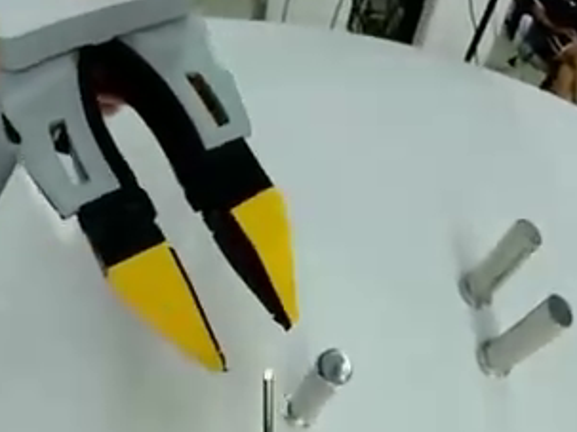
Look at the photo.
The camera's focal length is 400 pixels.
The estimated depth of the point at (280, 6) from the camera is 1.810 m.
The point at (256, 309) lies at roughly 0.210 m from the camera.
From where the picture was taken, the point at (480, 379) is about 0.202 m away.
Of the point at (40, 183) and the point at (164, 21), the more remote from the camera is the point at (164, 21).
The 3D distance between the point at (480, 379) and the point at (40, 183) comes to 0.235 m.
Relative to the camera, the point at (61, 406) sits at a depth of 0.155 m.
